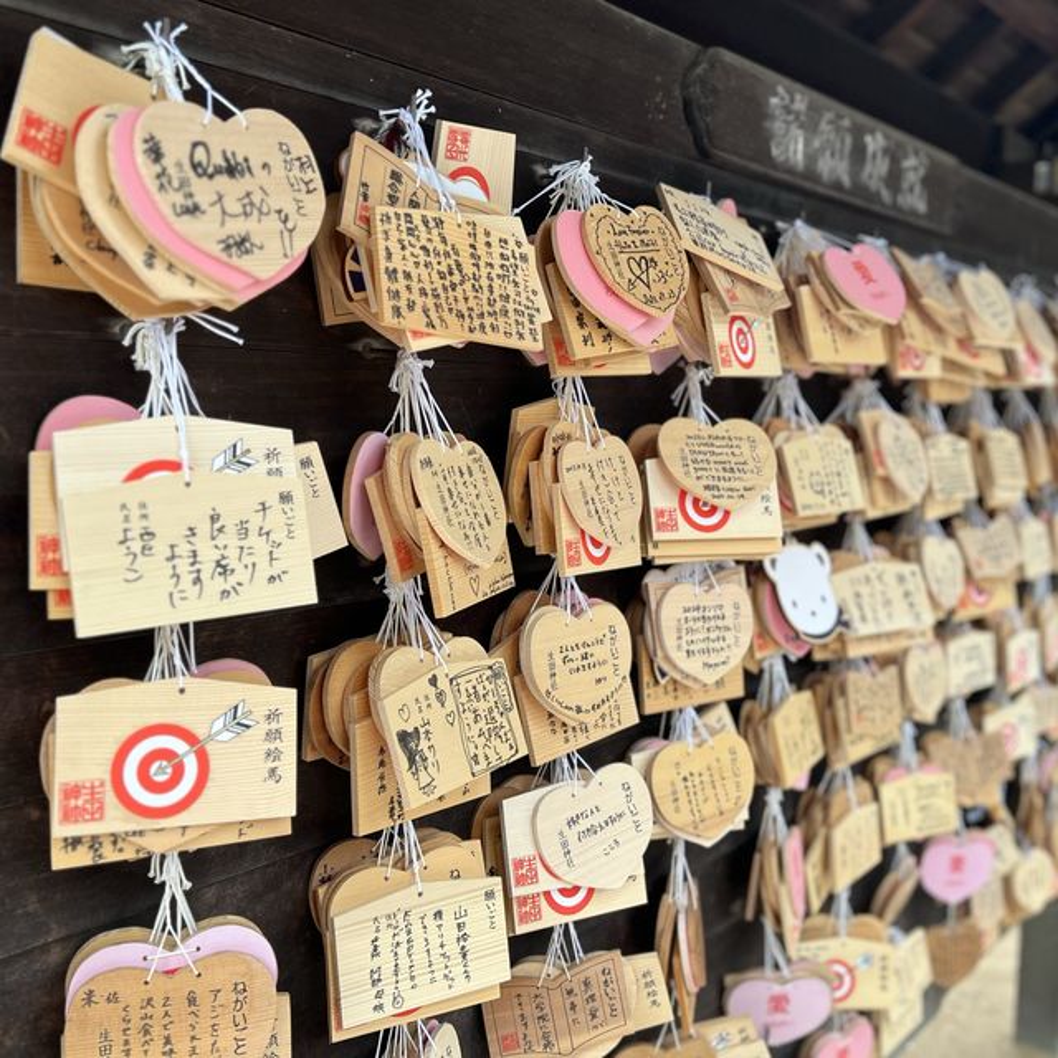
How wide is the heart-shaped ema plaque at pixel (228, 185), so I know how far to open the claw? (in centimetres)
11 centimetres
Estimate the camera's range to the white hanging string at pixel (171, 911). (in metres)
0.86 metres
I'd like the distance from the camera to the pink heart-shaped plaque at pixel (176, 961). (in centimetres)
84 centimetres
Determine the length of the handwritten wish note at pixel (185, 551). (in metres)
0.12 metres
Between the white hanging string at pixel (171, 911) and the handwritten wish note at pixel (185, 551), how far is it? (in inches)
8 inches
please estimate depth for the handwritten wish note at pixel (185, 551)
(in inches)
31 inches
